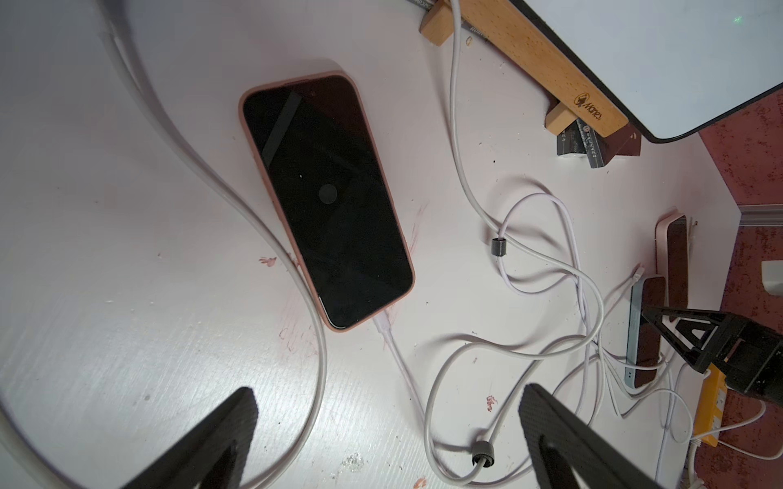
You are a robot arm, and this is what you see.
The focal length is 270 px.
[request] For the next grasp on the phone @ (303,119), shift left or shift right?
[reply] Left.
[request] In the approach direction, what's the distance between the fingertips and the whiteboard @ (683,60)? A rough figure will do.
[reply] 19 centimetres along the approach axis.
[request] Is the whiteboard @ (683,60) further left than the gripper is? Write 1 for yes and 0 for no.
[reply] 0
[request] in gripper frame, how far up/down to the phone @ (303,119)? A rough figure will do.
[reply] It's 8 centimetres up.
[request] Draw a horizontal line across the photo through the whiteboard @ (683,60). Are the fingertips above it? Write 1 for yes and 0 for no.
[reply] 0.
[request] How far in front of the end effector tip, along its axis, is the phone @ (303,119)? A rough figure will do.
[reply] Roughly 12 centimetres ahead of the tips.
